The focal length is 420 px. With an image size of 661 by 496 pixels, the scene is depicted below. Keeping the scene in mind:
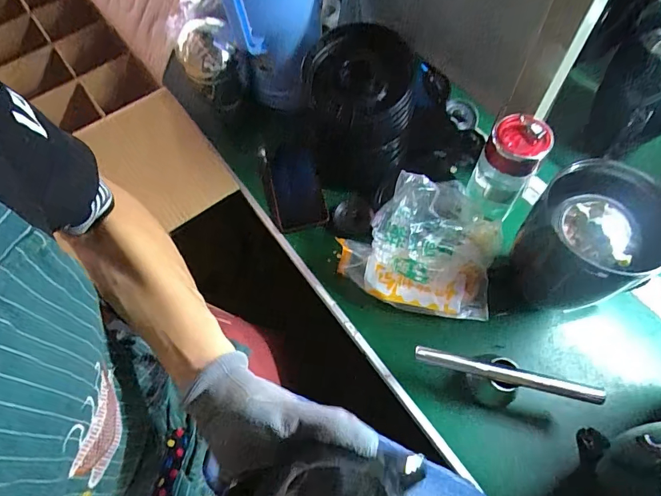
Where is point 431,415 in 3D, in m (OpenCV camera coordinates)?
(0.130, 0.216, 0.548)

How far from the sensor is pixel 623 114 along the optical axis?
0.601 metres

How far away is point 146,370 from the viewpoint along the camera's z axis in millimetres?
434

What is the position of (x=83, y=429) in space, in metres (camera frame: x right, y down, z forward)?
(-0.163, 0.120, 0.280)

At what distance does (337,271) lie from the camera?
59.9 centimetres

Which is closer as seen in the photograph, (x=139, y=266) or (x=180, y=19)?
(x=139, y=266)

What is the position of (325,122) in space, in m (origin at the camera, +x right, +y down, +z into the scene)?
(-0.008, -0.190, 0.643)

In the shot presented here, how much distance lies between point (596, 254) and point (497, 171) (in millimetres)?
147

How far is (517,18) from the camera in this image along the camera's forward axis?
59.0 cm

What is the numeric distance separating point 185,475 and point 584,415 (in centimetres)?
45.5

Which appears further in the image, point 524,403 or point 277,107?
point 277,107

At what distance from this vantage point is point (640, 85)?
0.590 m

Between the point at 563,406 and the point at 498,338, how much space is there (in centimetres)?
10.3

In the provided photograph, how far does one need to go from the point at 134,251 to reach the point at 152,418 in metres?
0.171

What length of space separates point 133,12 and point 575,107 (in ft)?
2.558

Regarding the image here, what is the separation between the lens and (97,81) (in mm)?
684

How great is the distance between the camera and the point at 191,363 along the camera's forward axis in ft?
1.099

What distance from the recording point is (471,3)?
1.587 feet

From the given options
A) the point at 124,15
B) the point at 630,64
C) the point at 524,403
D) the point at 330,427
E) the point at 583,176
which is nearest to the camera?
the point at 330,427

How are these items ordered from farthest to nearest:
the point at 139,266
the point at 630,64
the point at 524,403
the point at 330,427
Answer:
1. the point at 630,64
2. the point at 524,403
3. the point at 139,266
4. the point at 330,427

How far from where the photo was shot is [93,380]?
0.925ft

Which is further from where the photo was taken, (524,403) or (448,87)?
(448,87)

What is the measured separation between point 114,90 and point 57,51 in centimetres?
15.8
